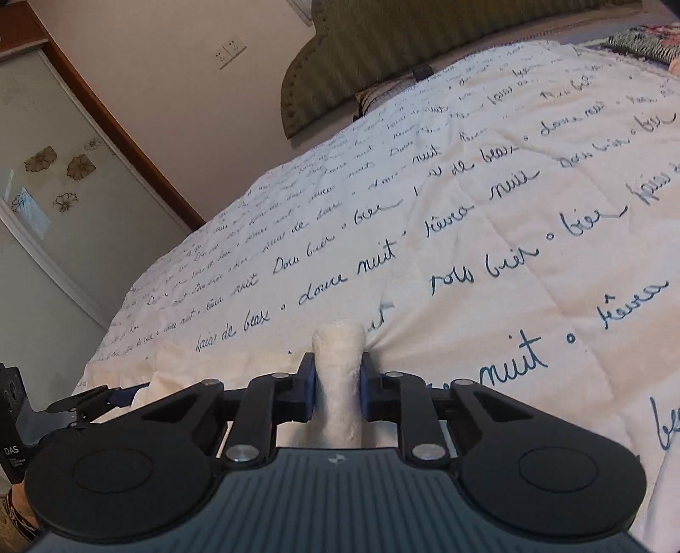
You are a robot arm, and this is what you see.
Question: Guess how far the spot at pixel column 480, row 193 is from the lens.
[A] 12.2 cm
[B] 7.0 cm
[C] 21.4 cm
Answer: [C] 21.4 cm

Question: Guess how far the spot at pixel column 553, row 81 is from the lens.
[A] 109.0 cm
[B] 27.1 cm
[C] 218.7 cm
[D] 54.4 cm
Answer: [B] 27.1 cm

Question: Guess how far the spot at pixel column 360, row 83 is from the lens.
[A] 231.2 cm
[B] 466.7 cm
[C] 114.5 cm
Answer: [C] 114.5 cm

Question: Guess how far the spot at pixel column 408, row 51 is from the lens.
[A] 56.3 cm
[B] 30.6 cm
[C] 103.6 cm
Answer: [C] 103.6 cm

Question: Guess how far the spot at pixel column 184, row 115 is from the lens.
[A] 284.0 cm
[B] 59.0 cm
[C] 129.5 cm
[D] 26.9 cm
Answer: [C] 129.5 cm

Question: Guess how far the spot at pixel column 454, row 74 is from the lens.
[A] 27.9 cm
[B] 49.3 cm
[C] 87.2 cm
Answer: [B] 49.3 cm

